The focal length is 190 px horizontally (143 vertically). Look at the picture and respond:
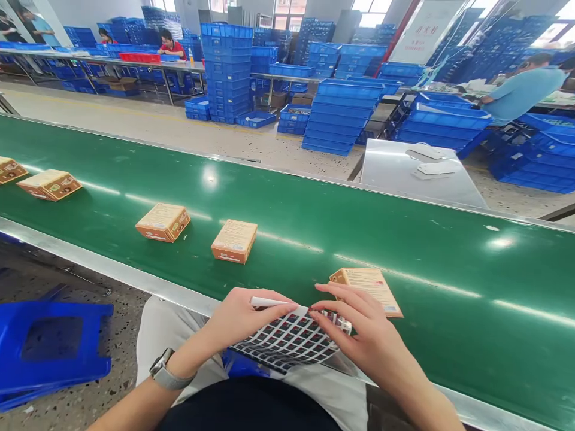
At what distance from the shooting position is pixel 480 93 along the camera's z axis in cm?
273.2

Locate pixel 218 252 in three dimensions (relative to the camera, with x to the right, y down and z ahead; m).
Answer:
(-0.149, 0.105, 0.385)

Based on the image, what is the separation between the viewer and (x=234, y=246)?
0.376 m

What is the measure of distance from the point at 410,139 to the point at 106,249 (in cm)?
290.8

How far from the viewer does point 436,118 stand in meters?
2.125

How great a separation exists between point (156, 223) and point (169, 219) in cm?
3.1

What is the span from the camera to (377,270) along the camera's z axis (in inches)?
15.71

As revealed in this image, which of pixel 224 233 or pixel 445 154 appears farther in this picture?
pixel 445 154

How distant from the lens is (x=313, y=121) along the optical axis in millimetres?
2162

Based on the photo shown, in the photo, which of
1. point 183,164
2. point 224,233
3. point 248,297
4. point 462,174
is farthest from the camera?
point 462,174

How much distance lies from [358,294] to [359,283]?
104mm

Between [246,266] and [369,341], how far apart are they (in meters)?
0.268

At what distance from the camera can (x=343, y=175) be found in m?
2.086

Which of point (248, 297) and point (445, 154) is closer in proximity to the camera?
point (248, 297)

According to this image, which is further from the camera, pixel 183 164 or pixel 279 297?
pixel 183 164

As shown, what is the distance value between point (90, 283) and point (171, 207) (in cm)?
115.8

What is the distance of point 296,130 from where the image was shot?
288.8 cm

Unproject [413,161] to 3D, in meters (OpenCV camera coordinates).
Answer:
(0.583, -0.342, 1.059)

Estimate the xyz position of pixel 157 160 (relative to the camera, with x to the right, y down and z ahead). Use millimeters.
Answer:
(-518, -295, 686)

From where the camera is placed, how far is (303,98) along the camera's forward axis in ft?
10.214

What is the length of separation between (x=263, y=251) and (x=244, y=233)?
9.5 cm

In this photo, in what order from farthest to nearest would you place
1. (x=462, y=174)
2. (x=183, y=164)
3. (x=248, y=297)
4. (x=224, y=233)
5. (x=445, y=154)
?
1. (x=445, y=154)
2. (x=462, y=174)
3. (x=183, y=164)
4. (x=224, y=233)
5. (x=248, y=297)

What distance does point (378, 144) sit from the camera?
3.668 ft
